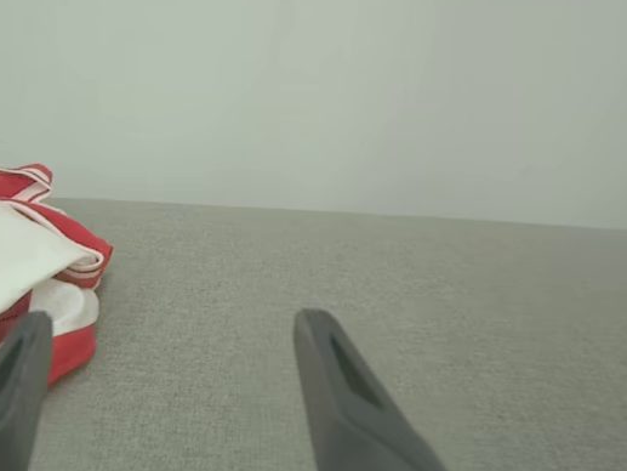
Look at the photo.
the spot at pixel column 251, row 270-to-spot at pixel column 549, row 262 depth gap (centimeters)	8.0
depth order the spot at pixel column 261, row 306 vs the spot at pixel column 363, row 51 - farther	spot at pixel column 363, row 51
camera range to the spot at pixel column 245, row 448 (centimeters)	24.2
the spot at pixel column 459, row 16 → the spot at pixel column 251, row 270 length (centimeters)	40.0
